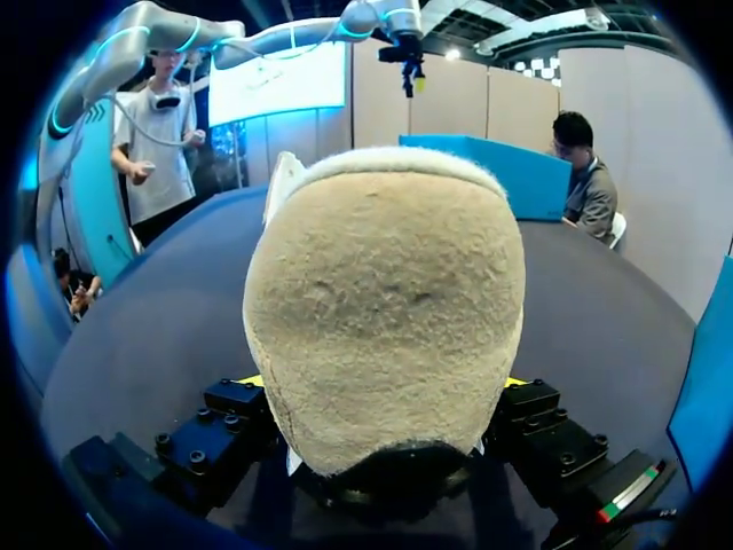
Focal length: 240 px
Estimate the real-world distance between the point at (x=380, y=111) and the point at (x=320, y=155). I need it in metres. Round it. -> 0.6 metres
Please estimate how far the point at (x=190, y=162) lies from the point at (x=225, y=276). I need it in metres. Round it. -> 2.2 metres
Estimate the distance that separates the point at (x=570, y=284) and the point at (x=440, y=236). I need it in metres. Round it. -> 0.3 metres
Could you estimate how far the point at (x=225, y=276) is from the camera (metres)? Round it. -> 0.2 metres
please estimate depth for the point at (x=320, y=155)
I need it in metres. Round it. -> 1.7 metres
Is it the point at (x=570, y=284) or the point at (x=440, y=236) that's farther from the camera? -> the point at (x=570, y=284)
